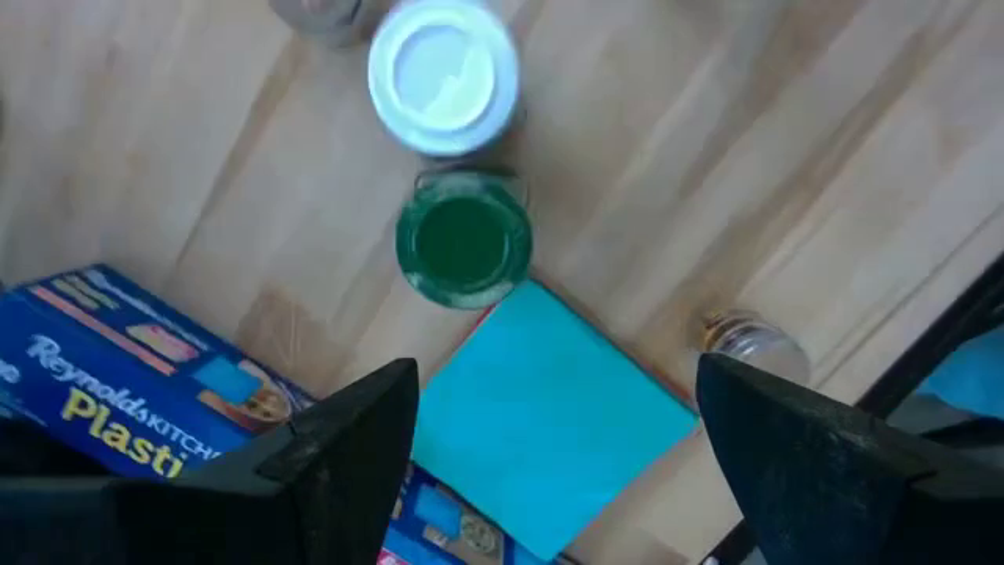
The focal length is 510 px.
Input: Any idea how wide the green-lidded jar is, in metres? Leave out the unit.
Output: 0.042
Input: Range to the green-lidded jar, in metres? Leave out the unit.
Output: 0.161
